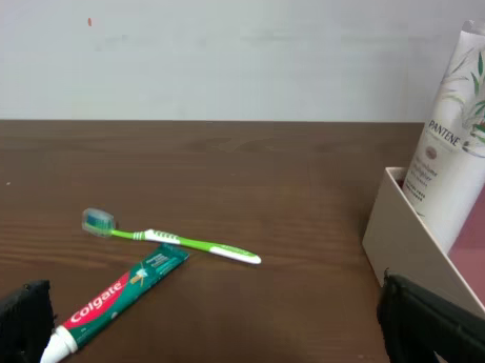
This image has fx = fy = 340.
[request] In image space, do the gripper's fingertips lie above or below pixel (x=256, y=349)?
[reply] above
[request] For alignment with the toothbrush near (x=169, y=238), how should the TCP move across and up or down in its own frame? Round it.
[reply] 4 centimeters to the left, then 14 centimeters down
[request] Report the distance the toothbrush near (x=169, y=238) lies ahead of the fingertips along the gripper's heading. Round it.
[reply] 21 centimeters
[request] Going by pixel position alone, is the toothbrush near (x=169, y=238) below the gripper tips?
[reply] no
